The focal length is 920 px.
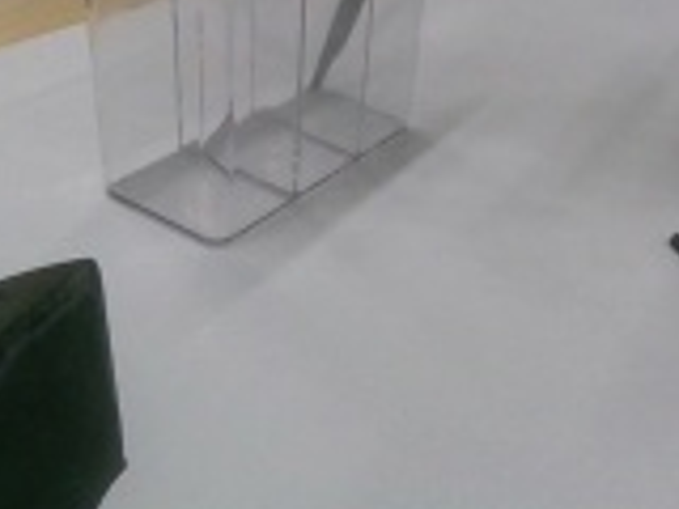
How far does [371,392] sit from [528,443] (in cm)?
4.9

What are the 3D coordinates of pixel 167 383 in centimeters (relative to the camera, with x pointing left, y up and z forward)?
(4.9, -3.8, 27.9)

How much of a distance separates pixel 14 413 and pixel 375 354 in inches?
8.69

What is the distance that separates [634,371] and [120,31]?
0.658 ft

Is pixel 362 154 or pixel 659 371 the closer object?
pixel 659 371

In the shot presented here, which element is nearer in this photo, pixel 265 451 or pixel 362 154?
pixel 265 451

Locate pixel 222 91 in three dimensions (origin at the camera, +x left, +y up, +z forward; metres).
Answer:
(0.036, 0.053, 0.302)

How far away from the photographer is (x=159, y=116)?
32.1 centimetres

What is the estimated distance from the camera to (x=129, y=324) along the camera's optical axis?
29.9 centimetres

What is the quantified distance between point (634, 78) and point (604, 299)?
0.663 ft

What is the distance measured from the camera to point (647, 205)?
372 mm

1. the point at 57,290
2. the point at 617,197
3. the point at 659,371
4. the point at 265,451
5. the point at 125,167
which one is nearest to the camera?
the point at 57,290

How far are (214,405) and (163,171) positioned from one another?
0.10 metres

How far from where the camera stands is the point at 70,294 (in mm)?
83

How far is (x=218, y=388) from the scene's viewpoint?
0.913 feet

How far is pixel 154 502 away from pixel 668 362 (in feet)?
0.54

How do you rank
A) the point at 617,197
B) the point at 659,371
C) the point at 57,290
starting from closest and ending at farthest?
1. the point at 57,290
2. the point at 659,371
3. the point at 617,197

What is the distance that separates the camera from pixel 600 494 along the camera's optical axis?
249 mm

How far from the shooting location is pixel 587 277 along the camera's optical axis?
330mm

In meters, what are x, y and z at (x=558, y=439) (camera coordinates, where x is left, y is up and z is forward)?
(-0.064, -0.054, 0.265)

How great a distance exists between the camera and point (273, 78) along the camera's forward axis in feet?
1.04

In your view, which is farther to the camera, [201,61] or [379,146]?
[379,146]

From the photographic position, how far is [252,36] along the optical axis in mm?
298
